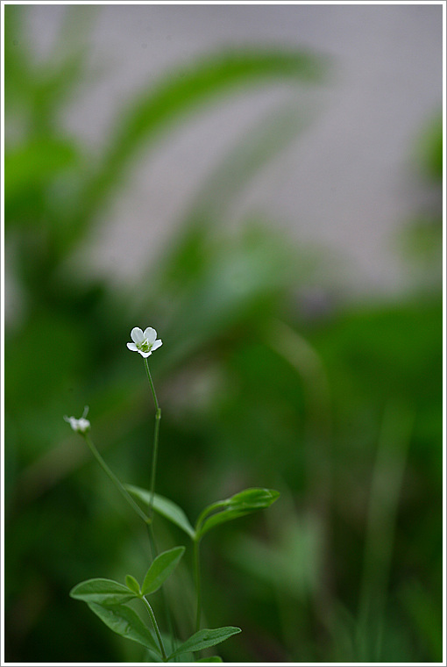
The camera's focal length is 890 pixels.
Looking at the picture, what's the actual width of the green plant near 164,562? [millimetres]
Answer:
48 millimetres
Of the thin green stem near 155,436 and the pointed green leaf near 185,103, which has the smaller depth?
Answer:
The thin green stem
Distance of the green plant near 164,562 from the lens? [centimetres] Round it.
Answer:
19 centimetres
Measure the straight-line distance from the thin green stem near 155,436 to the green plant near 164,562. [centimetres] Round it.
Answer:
3 centimetres
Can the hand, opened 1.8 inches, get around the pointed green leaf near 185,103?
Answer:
Yep
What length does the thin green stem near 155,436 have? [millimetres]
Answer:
34 millimetres
